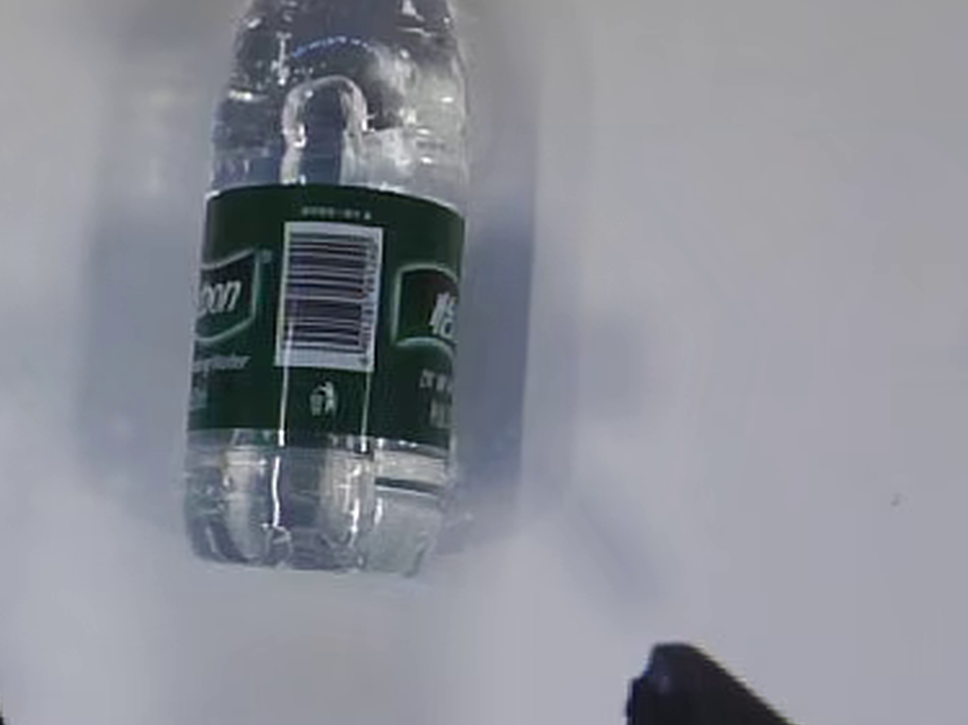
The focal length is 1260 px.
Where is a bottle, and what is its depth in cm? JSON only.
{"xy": [321, 424], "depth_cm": 26.4}
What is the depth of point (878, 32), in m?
0.312
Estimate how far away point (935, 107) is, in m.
0.308
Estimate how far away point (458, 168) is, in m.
0.284
